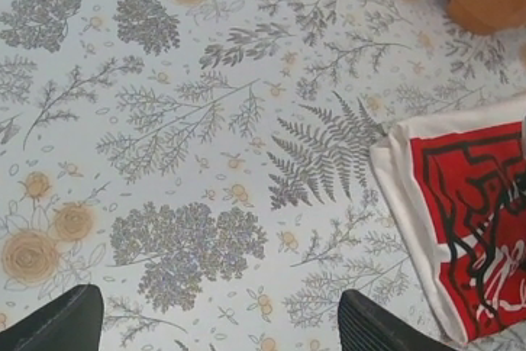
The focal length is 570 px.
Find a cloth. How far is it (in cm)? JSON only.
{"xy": [445, 168], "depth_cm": 56.7}
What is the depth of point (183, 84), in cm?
49.6
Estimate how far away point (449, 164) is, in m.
0.571
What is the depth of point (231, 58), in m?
0.520
